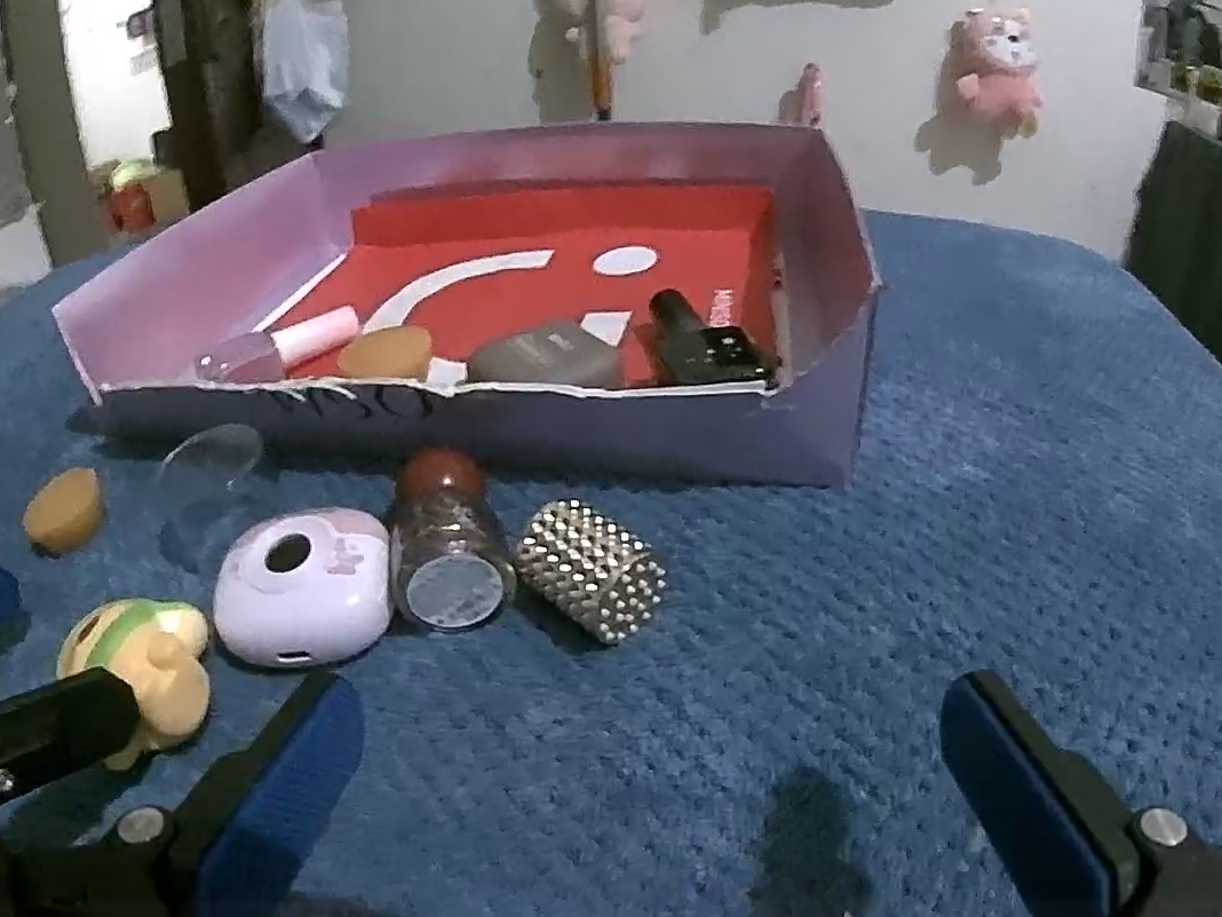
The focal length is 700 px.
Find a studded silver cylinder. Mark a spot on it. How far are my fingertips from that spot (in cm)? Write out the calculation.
Where the fingertips would meet: at (655, 669), depth ≈ 12.9 cm
Studded silver cylinder: at (574, 552), depth ≈ 16.3 cm
Forward = object depth − fingertip depth = 16.3 − 12.9 = 3.4 cm
Right of the fingertips ≈ -1.8 cm
Down from the fingertips ≈ -1.9 cm
Distance = √(forward² + right² + down²) = √(3.4² + (-1.8)² + (-1.9)²) = 4.3 cm
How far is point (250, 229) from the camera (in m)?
0.34
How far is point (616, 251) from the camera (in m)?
0.36
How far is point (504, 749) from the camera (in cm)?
14.5
